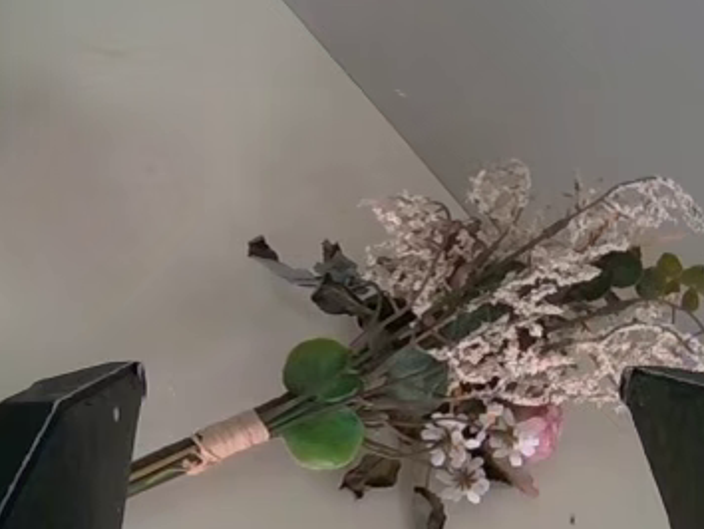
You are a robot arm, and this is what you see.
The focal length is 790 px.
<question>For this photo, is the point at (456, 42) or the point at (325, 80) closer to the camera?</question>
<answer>Going with the point at (325, 80).</answer>
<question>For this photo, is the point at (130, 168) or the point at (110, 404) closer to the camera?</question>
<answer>Going with the point at (110, 404).</answer>
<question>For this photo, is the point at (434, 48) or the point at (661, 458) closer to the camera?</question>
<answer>Going with the point at (661, 458).</answer>
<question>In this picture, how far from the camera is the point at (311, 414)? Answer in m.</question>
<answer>That's 0.251 metres.</answer>
